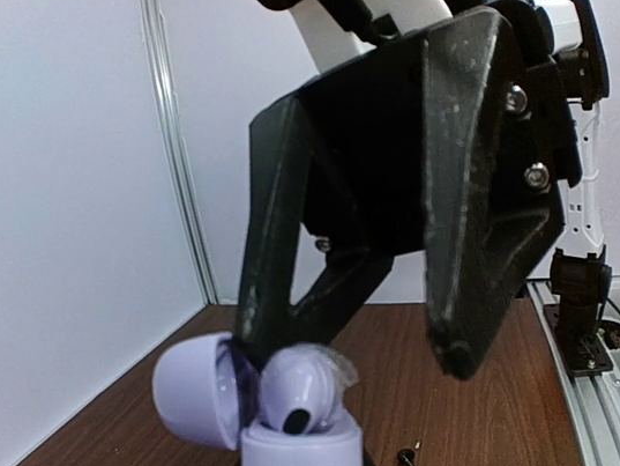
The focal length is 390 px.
> How far into the scene is the spot at pixel (410, 8), counting from the camera?
1. 14.6in
2. 4.1in
3. 9.6in
4. 6.2in
2
> How far off is the spot at pixel (30, 436) from whoever took this picture?
1. 27.7in
2. 71.7in
3. 44.5in
4. 17.2in
4
> the spot at pixel (229, 456) further from lens than the spot at pixel (139, 156)
1. No
2. Yes
1
> The spot at pixel (30, 436) is how far from the spot at pixel (139, 156)?
1. 23.0in
2. 12.6in
3. 6.9in
4. 3.8in
1
> the spot at pixel (226, 65) or the spot at pixel (106, 267) nearer to camera
1. the spot at pixel (226, 65)
2. the spot at pixel (106, 267)
2
> From where this photo was taken, how far away is the spot at pixel (60, 401)?
1. 5.6in
2. 20.0in
3. 10.6in
2
> Estimate the true distance between the spot at pixel (410, 8) and the spot at pixel (106, 267).
1. 27.6in
2. 231.6in
3. 56.1in
4. 114.0in
1
